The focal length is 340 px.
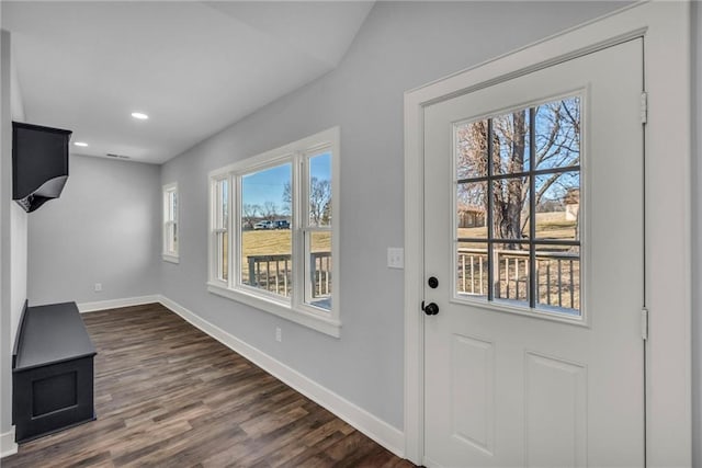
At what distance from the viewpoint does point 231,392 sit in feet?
8.87

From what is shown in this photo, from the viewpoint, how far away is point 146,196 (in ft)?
19.3

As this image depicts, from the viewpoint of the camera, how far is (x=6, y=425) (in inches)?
77.7

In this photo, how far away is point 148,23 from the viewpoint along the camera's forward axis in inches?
74.9

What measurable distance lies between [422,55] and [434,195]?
77 cm

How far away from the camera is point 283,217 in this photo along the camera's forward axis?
3178 millimetres

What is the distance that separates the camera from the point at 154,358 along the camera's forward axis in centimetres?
343

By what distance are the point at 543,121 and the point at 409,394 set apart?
1.54m

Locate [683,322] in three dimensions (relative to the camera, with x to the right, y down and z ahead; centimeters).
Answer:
(108, 29, 109)

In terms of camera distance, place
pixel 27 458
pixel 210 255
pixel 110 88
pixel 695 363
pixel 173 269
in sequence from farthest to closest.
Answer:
pixel 173 269 → pixel 210 255 → pixel 110 88 → pixel 27 458 → pixel 695 363

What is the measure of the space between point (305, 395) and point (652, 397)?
7.08 ft

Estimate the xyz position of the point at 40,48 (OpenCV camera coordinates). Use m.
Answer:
(-1.93, -1.15, 2.10)

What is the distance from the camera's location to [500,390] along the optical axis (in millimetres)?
1566

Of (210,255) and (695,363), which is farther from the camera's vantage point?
(210,255)

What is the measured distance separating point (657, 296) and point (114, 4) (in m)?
2.74

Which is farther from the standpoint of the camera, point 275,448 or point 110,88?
point 110,88

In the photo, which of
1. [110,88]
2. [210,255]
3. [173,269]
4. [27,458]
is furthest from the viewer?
[173,269]

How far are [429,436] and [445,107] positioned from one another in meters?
1.77

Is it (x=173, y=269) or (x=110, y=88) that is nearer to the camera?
(x=110, y=88)

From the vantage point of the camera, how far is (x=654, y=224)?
1150 mm

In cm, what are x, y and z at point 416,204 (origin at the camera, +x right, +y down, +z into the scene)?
(36, -16, 184)

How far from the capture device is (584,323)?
1323mm

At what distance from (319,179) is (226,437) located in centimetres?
190
